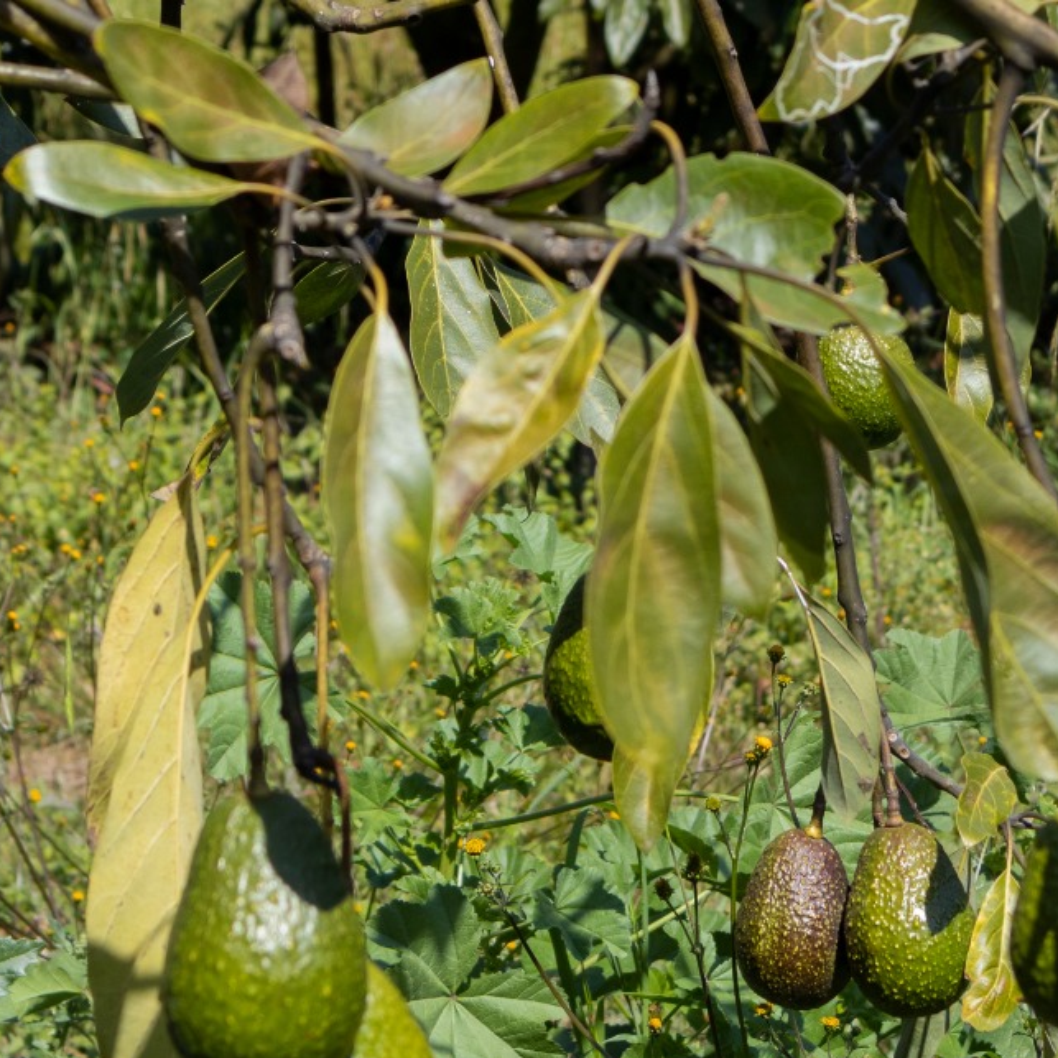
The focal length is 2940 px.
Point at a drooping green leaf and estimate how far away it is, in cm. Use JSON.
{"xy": [655, 583], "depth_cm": 90.0}
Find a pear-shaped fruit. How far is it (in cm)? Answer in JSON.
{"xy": [264, 951], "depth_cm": 91.5}
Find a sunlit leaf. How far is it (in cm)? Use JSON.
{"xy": [145, 828], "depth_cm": 106.9}
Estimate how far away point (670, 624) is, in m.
0.90
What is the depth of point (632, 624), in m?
0.90
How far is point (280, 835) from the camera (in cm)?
93.3
